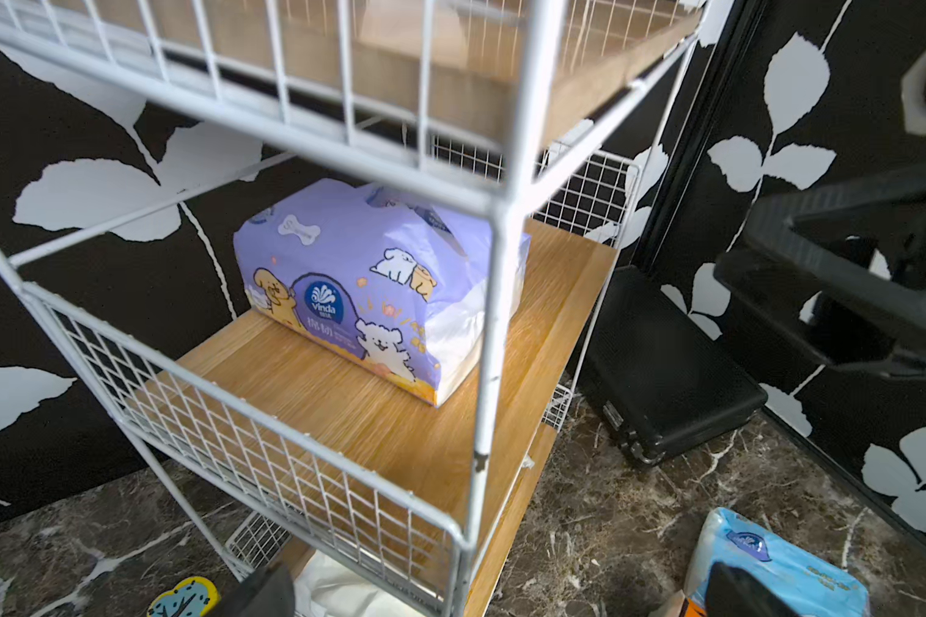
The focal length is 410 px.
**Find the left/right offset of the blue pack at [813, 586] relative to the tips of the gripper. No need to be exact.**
29 centimetres right

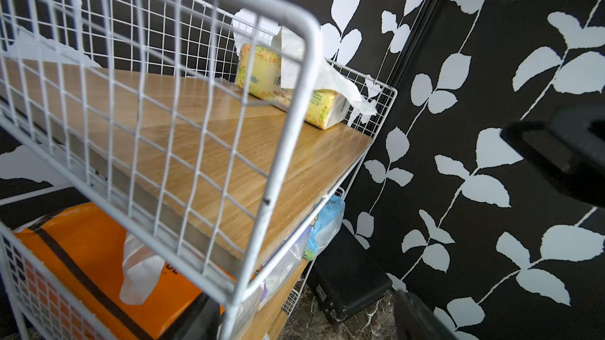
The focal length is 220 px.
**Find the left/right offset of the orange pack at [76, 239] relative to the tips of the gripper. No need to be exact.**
16 centimetres left

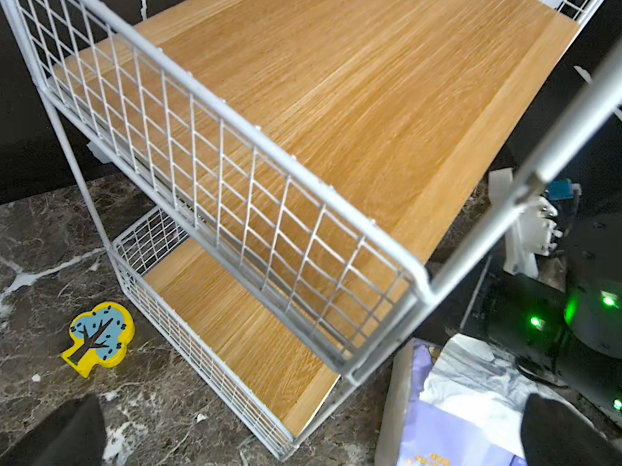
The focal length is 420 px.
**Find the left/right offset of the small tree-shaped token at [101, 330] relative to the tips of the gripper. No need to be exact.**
18 centimetres left

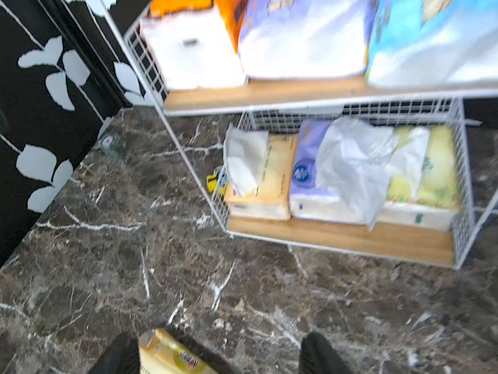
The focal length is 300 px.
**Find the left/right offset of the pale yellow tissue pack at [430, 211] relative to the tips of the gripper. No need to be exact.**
25 centimetres right

